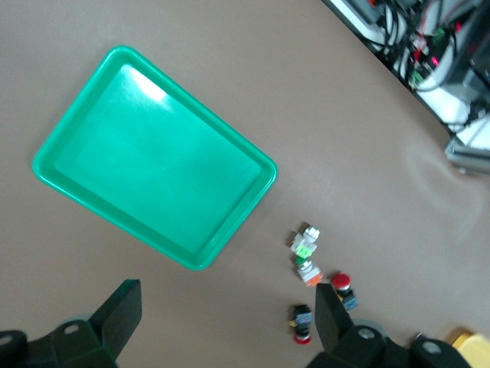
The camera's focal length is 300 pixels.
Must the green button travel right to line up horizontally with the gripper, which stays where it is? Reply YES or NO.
NO
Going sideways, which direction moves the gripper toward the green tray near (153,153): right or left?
left
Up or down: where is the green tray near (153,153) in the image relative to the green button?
up
